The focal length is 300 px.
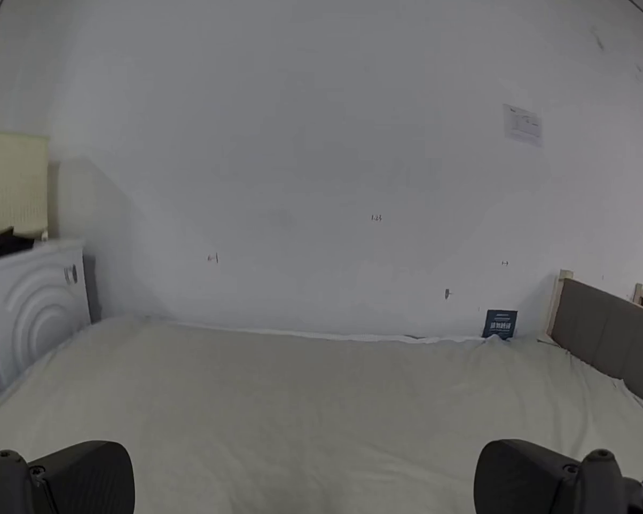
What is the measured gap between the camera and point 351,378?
2.636 ft

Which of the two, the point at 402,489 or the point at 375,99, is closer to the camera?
the point at 402,489

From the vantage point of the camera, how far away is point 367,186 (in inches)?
45.57

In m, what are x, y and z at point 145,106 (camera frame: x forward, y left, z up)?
(1.104, 0.758, 0.694)

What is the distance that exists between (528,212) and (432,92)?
660 millimetres

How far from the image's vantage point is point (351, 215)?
1.173m

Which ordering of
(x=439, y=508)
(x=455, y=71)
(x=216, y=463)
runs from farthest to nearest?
1. (x=455, y=71)
2. (x=216, y=463)
3. (x=439, y=508)

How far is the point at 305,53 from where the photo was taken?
3.552 feet

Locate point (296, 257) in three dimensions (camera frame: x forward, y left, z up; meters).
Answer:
(1.195, 0.097, -0.001)

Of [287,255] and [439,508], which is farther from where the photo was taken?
[287,255]

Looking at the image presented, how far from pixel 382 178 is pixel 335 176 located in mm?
182

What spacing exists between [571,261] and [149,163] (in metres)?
2.007

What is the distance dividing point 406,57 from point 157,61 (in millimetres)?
1075

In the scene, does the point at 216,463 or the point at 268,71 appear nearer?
the point at 216,463

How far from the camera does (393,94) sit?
110.6 centimetres

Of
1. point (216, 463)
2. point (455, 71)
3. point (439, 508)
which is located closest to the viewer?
point (439, 508)

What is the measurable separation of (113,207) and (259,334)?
89.6 cm

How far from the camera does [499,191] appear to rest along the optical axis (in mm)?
1154

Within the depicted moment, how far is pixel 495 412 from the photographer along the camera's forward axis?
0.640m

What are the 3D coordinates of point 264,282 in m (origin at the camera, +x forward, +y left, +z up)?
(1.209, 0.232, -0.100)

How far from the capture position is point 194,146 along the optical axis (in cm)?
113.5

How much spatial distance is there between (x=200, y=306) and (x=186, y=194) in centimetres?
48.0

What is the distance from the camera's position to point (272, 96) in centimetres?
110.9
